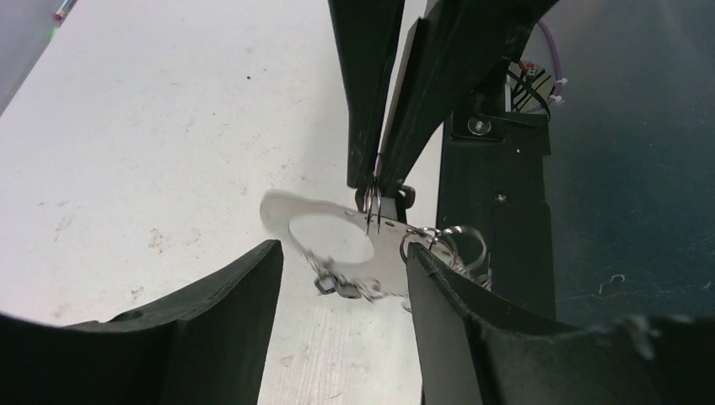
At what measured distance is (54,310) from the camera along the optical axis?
1.456ft

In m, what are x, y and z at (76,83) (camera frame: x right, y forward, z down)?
(-0.468, 0.604, -0.208)

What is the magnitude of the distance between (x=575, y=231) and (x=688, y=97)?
0.871 ft

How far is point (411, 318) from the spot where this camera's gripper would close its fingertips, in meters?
0.28

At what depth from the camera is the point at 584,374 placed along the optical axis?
38mm

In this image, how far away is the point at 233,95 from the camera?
55.9 cm

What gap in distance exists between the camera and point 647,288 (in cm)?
39.1

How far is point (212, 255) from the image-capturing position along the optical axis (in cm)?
45.4

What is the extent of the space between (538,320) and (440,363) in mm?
28

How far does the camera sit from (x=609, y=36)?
1.768 feet

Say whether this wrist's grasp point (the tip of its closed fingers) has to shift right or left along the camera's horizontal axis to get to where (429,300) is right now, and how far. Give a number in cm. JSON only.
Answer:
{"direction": "right", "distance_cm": 2.6}

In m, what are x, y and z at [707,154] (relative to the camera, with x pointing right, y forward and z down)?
(0.438, 0.448, -0.065)

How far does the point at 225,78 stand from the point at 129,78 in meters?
0.17

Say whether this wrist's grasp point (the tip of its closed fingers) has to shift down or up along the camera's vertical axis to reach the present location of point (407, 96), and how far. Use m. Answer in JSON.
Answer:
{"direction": "up", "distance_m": 0.050}

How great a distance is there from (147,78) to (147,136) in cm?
12.1

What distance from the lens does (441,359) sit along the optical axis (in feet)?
0.29

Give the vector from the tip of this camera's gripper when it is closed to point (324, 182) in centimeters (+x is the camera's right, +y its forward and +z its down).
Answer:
(-3.6, 33.2, -4.9)

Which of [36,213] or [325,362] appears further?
[36,213]

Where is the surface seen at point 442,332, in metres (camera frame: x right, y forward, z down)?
(0.021, 0.087, 0.030)

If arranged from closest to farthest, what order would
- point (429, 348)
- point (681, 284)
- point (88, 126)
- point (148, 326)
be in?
point (148, 326) < point (429, 348) < point (681, 284) < point (88, 126)

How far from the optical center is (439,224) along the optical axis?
44.2 centimetres

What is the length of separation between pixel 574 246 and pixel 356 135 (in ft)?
1.31

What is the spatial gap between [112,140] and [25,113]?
0.601 ft

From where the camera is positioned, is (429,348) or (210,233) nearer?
(429,348)

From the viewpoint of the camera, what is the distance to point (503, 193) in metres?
0.45

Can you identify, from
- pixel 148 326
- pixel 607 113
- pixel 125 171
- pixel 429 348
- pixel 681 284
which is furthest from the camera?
pixel 125 171

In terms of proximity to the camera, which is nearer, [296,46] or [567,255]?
[567,255]
